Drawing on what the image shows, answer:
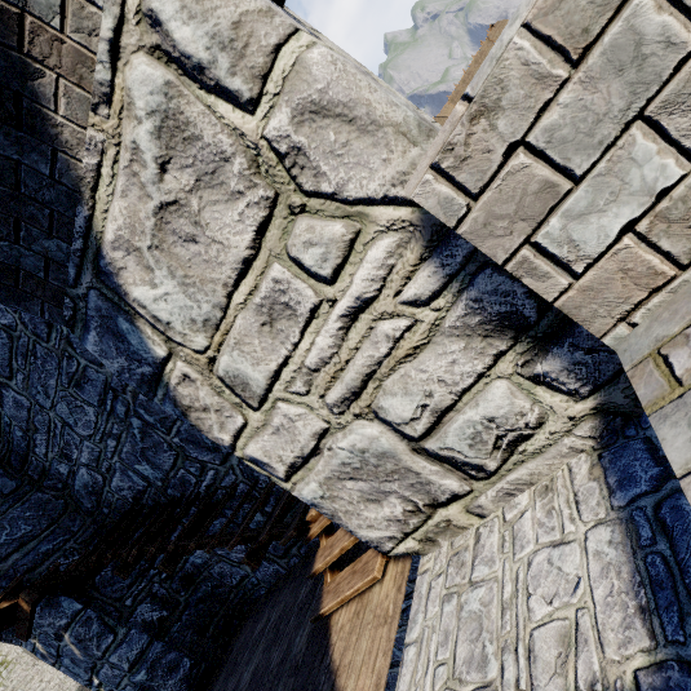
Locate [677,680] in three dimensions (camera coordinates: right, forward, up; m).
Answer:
(0.95, 1.09, -0.96)

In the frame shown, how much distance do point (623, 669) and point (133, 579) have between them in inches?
313

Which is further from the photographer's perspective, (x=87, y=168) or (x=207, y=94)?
(x=87, y=168)

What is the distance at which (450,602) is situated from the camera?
2.25 m

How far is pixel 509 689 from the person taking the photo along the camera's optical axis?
5.08ft

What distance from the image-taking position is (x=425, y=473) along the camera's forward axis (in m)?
2.45

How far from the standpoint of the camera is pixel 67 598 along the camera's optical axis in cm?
629

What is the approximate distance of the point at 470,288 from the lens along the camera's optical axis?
1869mm

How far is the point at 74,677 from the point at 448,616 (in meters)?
8.50

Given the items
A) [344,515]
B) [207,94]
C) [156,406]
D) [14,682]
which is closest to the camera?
[207,94]

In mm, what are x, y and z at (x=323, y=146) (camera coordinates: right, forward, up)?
(-88, 1808, 834)

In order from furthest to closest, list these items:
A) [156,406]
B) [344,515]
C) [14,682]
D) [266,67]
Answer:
[14,682]
[156,406]
[344,515]
[266,67]

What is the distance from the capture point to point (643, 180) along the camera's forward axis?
4.42 ft

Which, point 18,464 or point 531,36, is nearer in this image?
point 531,36

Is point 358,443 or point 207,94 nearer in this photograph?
point 207,94

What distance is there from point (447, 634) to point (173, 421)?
4.48 metres

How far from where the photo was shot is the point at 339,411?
2.44 metres

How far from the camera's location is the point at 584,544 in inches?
66.3

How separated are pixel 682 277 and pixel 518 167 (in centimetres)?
70

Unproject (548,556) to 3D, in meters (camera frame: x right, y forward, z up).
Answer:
(0.94, 1.82, -0.98)

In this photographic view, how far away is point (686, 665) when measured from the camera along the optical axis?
3.58ft

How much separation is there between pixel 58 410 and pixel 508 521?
6522 mm

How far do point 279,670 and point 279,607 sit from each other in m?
1.54
